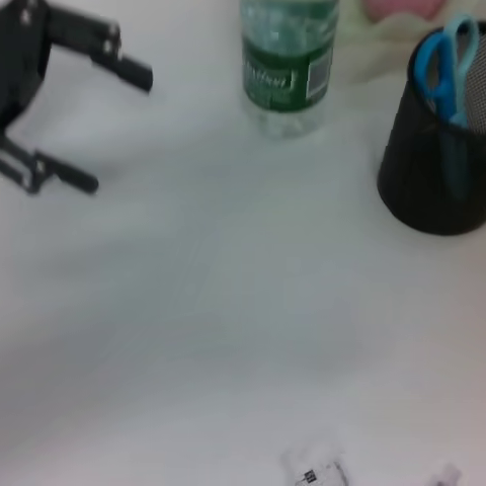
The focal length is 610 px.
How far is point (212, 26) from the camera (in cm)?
49.4
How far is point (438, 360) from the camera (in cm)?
35.4
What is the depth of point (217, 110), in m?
0.451
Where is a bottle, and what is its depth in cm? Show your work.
Position in the image: (289, 34)
Endpoints: (243, 68), (330, 68)
Size in pixels = 330 - 243 = 87 px
Physical size ≈ 5.6 cm
Depth = focal length · physical size / size in pixels = 610 · 5.6 / 87 = 39.3 cm
